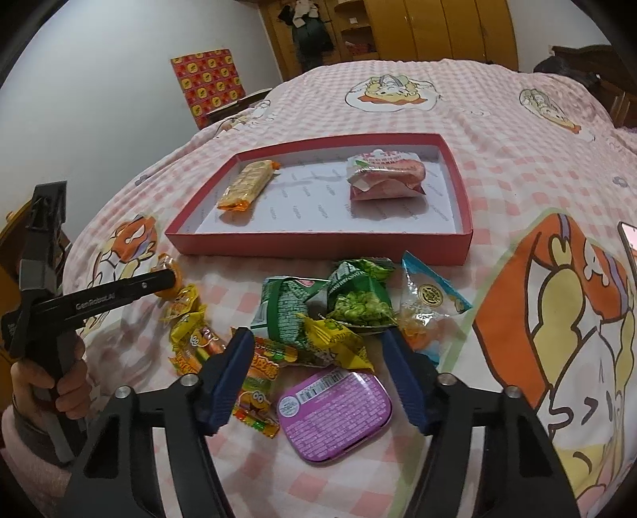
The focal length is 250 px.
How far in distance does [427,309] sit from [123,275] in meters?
0.366

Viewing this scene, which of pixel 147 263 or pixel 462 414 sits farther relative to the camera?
pixel 147 263

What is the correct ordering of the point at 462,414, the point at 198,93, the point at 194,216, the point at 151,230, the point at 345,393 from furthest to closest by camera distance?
the point at 198,93 > the point at 151,230 > the point at 194,216 > the point at 345,393 > the point at 462,414

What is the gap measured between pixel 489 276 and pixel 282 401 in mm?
159

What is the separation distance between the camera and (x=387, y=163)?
0.199m

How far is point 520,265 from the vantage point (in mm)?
134

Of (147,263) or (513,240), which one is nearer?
(513,240)

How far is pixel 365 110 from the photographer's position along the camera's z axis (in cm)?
48.8

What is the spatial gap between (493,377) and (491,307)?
0.047 m

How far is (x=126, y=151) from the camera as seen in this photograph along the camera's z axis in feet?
3.852

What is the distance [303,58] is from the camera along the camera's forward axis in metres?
2.398

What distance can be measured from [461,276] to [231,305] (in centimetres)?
17.8

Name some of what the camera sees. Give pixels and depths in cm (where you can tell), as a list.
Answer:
- purple tin [334, 414]: 11.2 cm
- red-and-pink wrapped snack [384, 177]: 19.2 cm
- bed [497, 132]: 30.6 cm
- blue-edged clear bag [430, 311]

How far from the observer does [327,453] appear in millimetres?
98

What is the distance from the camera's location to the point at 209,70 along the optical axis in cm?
161.3

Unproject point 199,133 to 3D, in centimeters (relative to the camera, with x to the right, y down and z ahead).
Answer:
(-40.5, -45.3, 66.5)

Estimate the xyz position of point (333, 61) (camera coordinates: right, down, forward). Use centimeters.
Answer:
(19.4, -274.4, 239.0)

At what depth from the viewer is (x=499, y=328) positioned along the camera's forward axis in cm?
12.1
